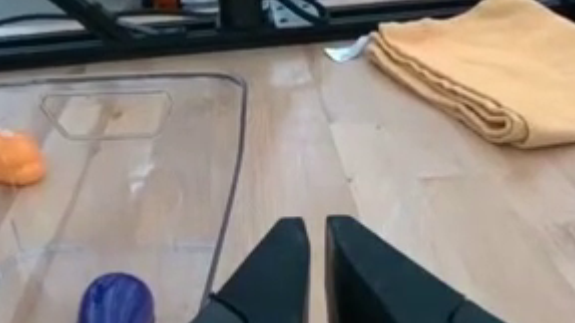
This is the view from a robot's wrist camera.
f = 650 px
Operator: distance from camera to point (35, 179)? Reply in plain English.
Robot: Looks like 42.3 centimetres.
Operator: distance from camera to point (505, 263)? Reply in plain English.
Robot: Looks like 33.6 centimetres.
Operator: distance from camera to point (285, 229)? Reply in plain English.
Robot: Looks like 10.1 centimetres.
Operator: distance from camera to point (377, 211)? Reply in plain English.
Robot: Looks like 38.1 centimetres.
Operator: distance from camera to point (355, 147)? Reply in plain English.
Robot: Looks like 45.2 centimetres.
